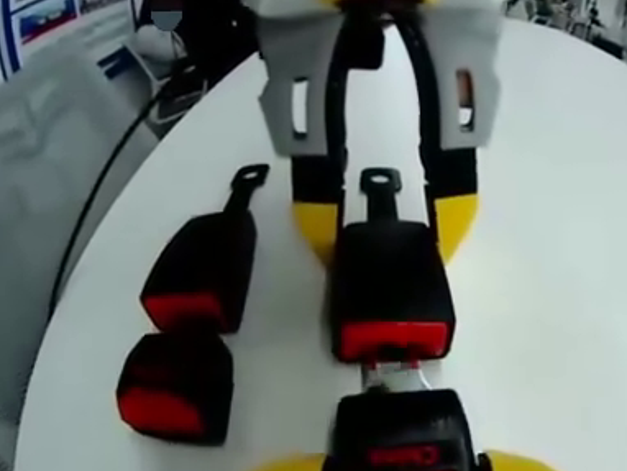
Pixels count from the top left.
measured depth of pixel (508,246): 18.5 cm.
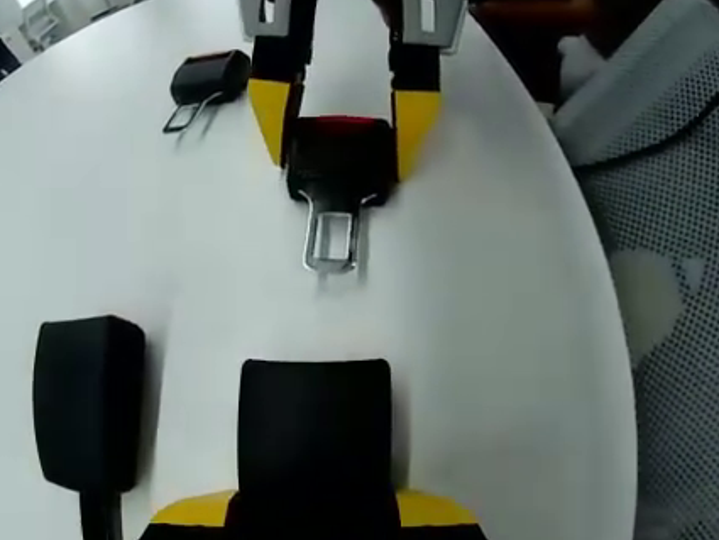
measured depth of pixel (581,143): 20.1 cm.
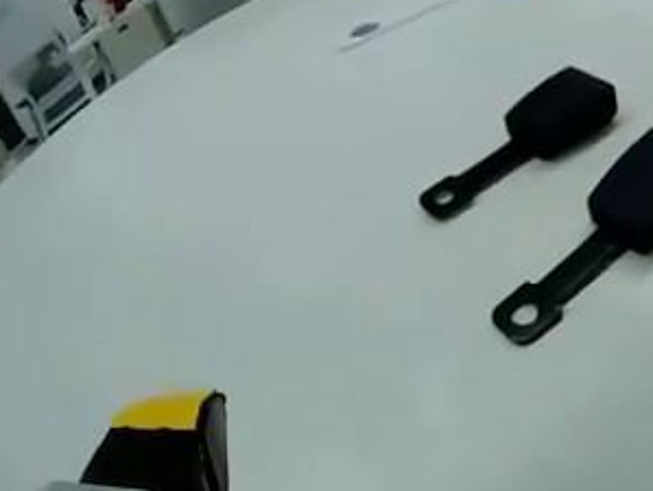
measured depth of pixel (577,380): 18.6 cm.
